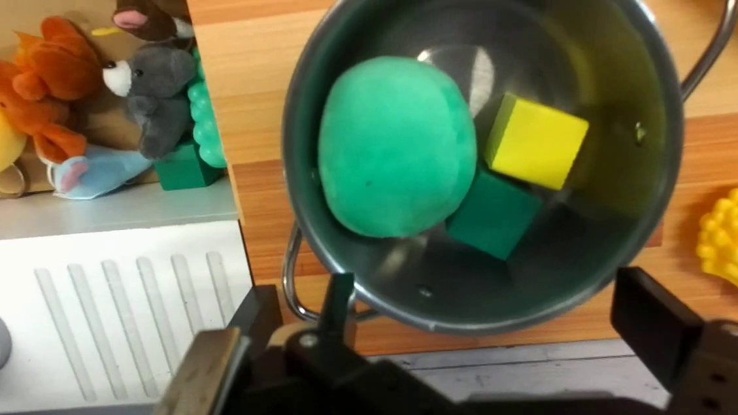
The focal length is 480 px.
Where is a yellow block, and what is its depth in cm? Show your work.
Location: (542, 144)
Opposite edges: (492, 129), (576, 157)
Span in pixels = √((576 - 492)² + (157 - 129)²) = 89 px
Physical span ≈ 3.6 cm
Depth = focal length × physical span / span in pixels = 480 × 3.6 / 89 = 19.4 cm
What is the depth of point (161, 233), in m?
0.25
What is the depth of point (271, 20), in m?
0.21
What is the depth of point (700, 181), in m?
0.23
